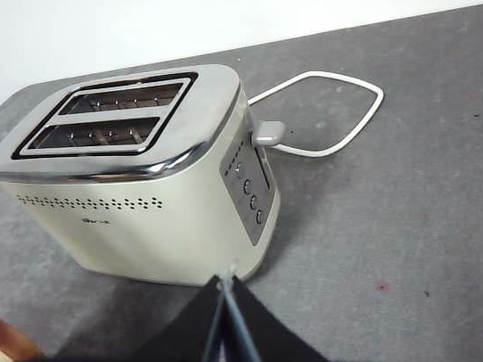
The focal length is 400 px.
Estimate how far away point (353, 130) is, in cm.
53.4
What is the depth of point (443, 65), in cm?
56.6
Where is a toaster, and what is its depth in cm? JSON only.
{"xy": [131, 183], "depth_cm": 30.8}
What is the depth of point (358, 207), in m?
0.443
